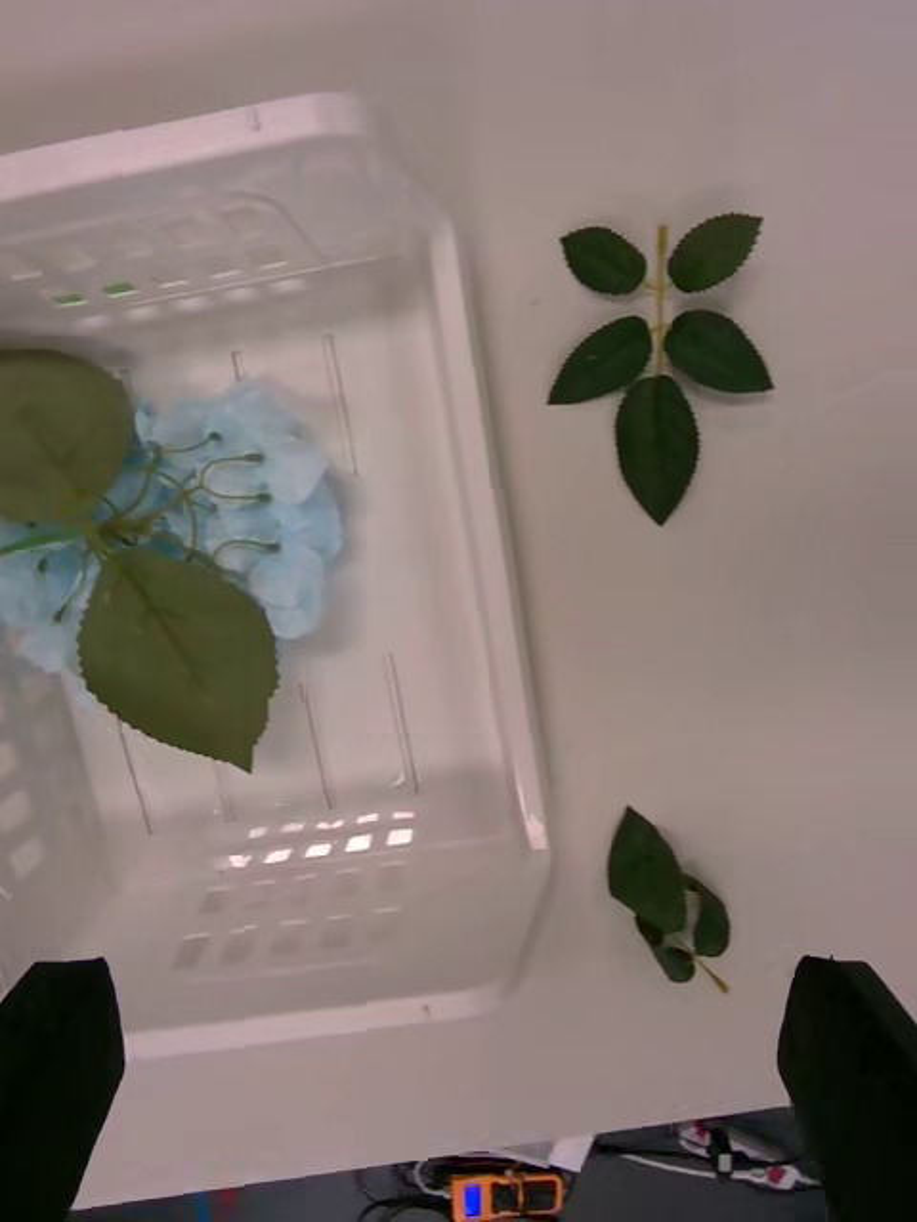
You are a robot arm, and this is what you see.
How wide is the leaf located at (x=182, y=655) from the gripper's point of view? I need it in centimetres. The leaf located at (x=182, y=655): about 9.1 centimetres.
